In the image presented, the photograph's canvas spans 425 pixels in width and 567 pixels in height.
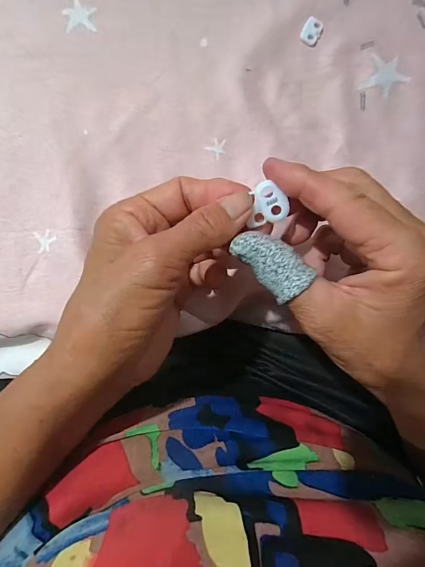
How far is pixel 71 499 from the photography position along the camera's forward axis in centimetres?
19.2

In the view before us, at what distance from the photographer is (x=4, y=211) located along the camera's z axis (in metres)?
0.228

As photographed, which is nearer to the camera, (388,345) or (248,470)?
(388,345)

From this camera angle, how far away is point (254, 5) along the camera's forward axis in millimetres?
245

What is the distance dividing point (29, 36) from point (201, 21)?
11.8 cm

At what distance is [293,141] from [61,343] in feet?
0.661

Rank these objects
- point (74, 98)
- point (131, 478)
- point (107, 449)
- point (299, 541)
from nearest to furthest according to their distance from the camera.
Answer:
point (299, 541)
point (131, 478)
point (107, 449)
point (74, 98)

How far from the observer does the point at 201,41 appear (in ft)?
0.789

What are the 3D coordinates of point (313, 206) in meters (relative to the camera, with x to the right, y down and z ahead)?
(0.048, -0.037, 0.164)

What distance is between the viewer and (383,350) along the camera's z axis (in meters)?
0.168

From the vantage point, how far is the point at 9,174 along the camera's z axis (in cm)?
22.8

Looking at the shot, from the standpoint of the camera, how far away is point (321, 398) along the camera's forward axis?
27.1 cm

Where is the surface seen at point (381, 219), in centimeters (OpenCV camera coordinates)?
(7.6, -2.9, 15.3)

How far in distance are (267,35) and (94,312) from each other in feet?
0.760

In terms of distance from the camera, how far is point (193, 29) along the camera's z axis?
24.1 centimetres

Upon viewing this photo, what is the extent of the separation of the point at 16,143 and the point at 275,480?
0.263 m

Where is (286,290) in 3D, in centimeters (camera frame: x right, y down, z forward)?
(3.7, 0.3, 17.0)

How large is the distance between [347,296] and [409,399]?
0.074 meters

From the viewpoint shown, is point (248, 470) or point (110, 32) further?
point (110, 32)

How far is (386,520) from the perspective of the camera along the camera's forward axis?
16.4 cm

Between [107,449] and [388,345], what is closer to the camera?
[388,345]

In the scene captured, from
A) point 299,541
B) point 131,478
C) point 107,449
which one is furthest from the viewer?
point 107,449

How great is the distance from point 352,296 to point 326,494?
10.4cm
